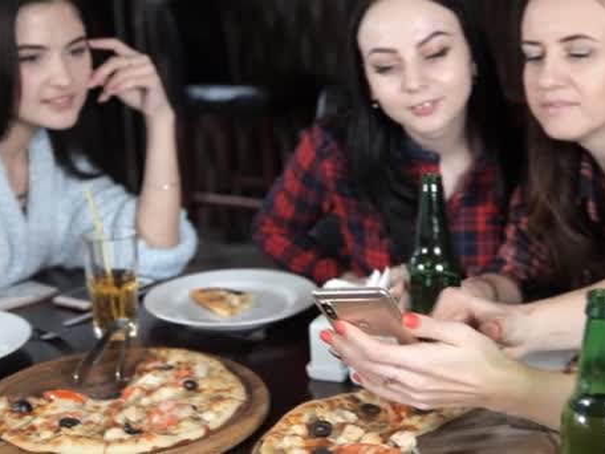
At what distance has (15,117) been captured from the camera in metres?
2.12

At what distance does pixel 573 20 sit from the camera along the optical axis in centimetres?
175

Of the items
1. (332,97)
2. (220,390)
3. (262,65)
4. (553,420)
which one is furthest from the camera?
(262,65)

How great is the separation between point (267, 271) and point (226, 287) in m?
0.09

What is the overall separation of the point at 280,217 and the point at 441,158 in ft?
1.53

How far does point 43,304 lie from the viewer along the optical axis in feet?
6.07

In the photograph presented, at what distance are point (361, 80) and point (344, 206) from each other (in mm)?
342

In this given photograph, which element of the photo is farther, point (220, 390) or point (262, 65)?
point (262, 65)

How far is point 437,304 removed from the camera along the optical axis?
1.43 meters

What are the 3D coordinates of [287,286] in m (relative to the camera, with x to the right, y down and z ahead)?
(-0.03, 0.12, 1.86)

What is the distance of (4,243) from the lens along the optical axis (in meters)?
2.15

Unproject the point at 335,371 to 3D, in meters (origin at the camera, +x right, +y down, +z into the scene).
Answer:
(0.05, 0.21, 1.41)

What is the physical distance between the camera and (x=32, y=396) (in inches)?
55.1

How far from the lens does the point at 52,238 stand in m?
2.30

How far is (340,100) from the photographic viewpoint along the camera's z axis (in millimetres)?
2462

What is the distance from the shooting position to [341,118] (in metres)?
2.33

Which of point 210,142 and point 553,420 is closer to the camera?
point 553,420

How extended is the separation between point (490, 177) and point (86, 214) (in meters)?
0.98

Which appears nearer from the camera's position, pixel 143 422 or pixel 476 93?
pixel 143 422

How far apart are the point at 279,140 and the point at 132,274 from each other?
11.4ft

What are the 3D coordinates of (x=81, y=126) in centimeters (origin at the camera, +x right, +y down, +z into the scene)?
(-55, -25, 238)

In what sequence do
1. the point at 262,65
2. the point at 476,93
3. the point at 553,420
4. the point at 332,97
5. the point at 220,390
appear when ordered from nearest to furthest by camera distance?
1. the point at 553,420
2. the point at 220,390
3. the point at 476,93
4. the point at 332,97
5. the point at 262,65

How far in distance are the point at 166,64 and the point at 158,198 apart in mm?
2586
